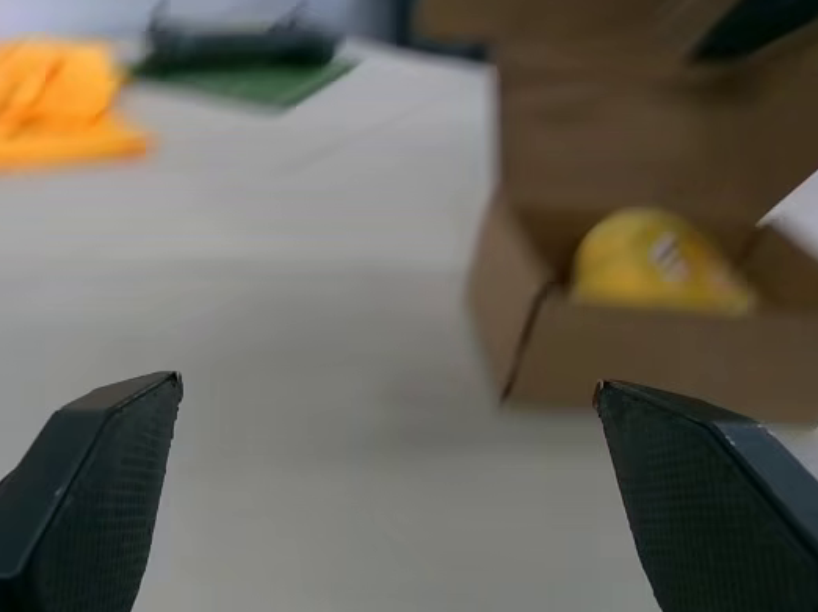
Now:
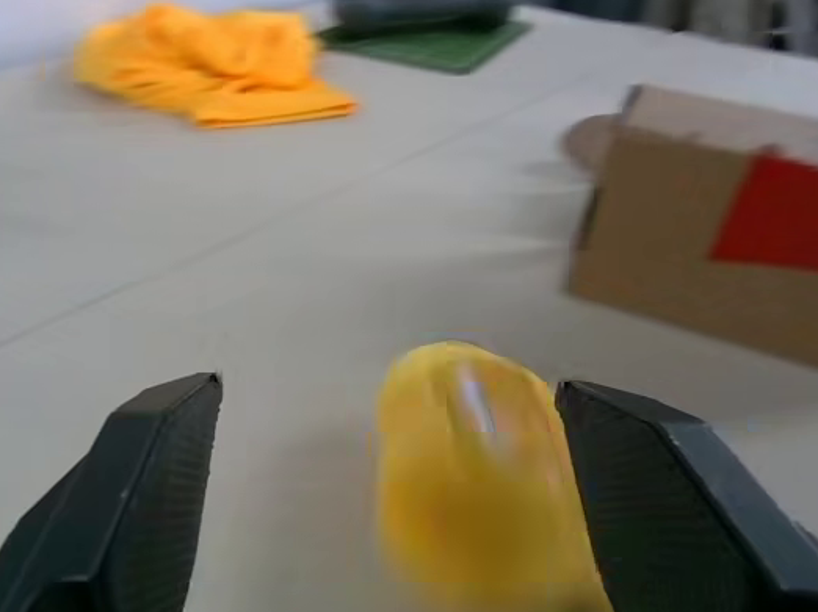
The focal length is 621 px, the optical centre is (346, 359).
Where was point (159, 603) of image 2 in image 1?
on the gripper
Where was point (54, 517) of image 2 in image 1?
on the gripper
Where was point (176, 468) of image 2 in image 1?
on the gripper
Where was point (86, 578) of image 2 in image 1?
on the gripper
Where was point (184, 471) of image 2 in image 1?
on the gripper
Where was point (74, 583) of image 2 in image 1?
on the gripper
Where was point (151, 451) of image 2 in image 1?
on the gripper
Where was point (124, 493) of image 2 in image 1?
on the gripper
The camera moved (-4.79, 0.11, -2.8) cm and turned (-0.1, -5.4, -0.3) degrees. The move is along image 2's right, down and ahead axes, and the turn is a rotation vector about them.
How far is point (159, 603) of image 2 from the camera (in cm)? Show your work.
Same point in image 1: it moves with the camera, so can't triangulate
Estimated depth ~ 7.0 cm
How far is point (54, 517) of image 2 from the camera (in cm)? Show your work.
Same point in image 1: it moves with the camera, so can't triangulate
Estimated depth ~ 6.2 cm
